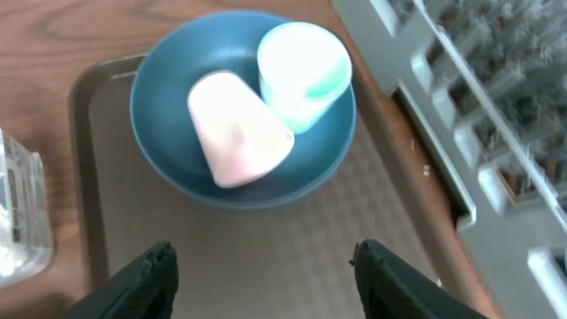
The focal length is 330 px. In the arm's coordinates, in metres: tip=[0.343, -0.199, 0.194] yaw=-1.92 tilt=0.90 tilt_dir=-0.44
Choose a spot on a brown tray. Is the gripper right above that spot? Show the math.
Brown tray: pixel (266, 270)
Going straight down, the gripper lands at: (235, 280)
Error right in the image ≈ 0.027 m
Error up in the image ≈ 0.009 m
Image right, in the arm's axes = (cos(yaw), sin(yaw)) = (cos(-1.92), sin(-1.92)) = (-0.342, -0.940)
Image up, in the arm's axes = (-sin(yaw), cos(yaw)) = (0.940, -0.342)
Move = error right × image right + error up × image up = 0.027 × (-0.342, -0.940) + 0.009 × (0.940, -0.342) = (-0.001, -0.028) m
Goal = tip + move = (0.343, -0.199) + (-0.001, -0.028) = (0.342, -0.227) m
Distance to move = √((-0.001)² + (-0.028)²) = 0.028 m
Lined up (within 0.02 m)? 0.028 ≥ 0.02, so no
